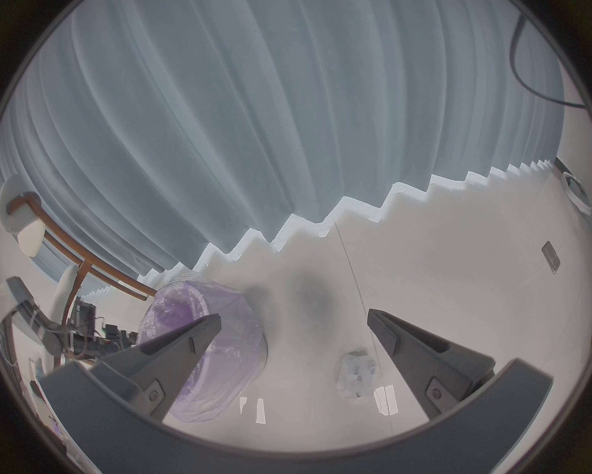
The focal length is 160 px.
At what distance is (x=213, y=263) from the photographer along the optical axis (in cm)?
61.2

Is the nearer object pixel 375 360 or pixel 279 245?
pixel 375 360

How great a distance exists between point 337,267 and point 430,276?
25.6cm

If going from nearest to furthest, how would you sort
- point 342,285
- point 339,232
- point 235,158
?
point 235,158, point 342,285, point 339,232

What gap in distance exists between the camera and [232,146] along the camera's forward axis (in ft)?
1.068

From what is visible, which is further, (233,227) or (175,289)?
(233,227)

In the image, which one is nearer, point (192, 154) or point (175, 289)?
point (175, 289)

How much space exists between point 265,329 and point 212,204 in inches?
16.10

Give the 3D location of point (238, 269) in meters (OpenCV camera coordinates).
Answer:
(-0.208, 0.116, 0.551)

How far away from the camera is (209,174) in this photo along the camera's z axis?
1.403 ft

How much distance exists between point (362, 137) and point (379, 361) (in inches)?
20.82

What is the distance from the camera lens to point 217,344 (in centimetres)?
18.1

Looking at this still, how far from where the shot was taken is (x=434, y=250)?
36.1 centimetres

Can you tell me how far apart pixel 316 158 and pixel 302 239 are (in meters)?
0.267

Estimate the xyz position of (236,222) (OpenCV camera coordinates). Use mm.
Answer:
(-217, -53, 560)

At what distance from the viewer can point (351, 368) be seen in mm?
274

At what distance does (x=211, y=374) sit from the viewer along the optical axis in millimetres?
159

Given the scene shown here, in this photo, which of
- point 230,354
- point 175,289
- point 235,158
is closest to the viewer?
point 230,354

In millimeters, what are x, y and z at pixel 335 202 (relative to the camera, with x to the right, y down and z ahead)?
(139, -121, 545)

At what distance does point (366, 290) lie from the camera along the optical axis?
0.378 m

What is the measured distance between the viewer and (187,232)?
1.819 feet

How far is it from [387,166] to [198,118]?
47.2 centimetres

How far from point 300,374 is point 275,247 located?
1.278ft
